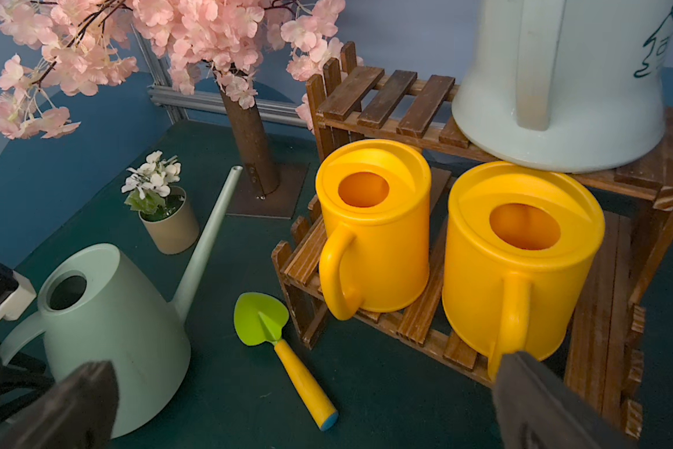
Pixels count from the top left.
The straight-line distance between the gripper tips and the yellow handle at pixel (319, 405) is 15.6 in.
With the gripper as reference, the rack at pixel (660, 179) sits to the right.
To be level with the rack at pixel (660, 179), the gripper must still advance 6.8 in.
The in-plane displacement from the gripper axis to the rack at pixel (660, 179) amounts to 9.9 in to the right and 1.4 in down.
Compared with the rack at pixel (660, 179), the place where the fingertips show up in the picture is lower.
